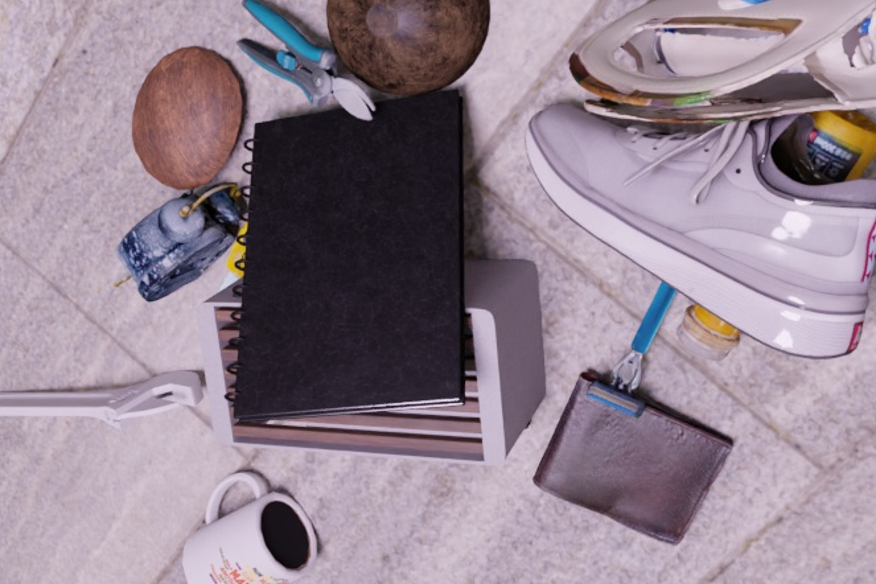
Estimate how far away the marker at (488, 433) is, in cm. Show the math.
Edges: (364, 426), (528, 426)
Actual size across the line of sight: about 13.0 cm
Size in pixels = 528 - 364 = 164 px
Focal length: about 1210 px
Depth = focal length * actual size / size in pixels = 1210 * 13.0 / 164 = 95.9 cm
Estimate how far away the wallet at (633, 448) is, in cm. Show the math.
Edges: (556, 426), (705, 498)
Actual size across the line of sight: about 12.4 cm
Size in pixels = sqrt((705 - 556)^2 + (498 - 426)^2) = 165 px
Depth = focal length * actual size / size in pixels = 1210 * 12.4 / 165 = 90.9 cm
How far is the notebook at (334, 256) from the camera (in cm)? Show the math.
Edges: (347, 113), (347, 414)
Actual size across the line of sight: about 21.1 cm
Size in pixels = 414 - 113 = 301 px
Depth = focal length * actual size / size in pixels = 1210 * 21.1 / 301 = 84.8 cm
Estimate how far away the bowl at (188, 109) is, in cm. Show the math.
Edges: (185, 46), (185, 190)
Actual size across the line of sight: about 11.3 cm
Size in pixels = 190 - 46 = 144 px
Depth = focal length * actual size / size in pixels = 1210 * 11.3 / 144 = 95.0 cm
